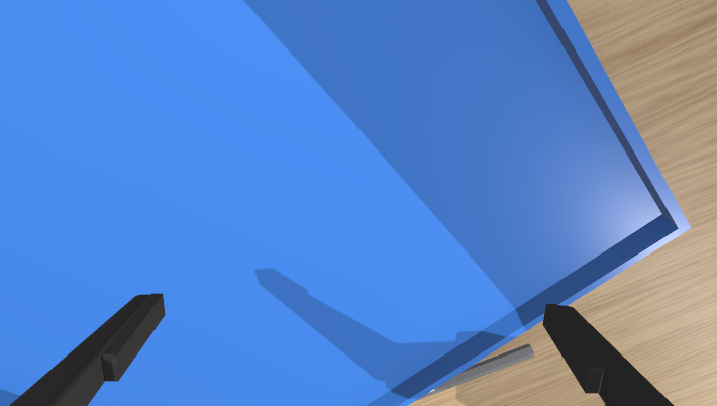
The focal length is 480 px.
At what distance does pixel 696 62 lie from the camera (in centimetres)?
12.9

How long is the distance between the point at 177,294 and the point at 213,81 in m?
0.068

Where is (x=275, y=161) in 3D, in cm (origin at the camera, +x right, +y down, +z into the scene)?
(-2.1, -1.1, 12.2)

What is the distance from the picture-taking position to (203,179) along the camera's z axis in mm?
121

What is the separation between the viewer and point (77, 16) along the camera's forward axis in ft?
0.310

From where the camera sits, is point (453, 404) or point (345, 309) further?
point (453, 404)

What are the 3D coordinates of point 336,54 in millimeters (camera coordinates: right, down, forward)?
(-5, -33, 108)

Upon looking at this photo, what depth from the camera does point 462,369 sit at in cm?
17.8

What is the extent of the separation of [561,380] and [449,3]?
179 millimetres

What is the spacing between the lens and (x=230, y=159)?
11.9 cm

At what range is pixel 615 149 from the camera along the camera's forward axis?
0.453ft

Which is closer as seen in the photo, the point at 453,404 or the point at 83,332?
the point at 83,332

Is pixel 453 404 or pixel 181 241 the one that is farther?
pixel 453 404

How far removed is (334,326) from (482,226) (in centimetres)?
5.9

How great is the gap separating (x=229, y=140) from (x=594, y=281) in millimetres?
125

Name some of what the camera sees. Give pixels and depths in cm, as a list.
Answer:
- tray (267, 174): 12.3 cm
- hex key (475, 373): 19.3 cm

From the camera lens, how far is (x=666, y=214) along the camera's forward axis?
15.3 cm

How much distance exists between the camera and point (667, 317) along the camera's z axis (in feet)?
0.658
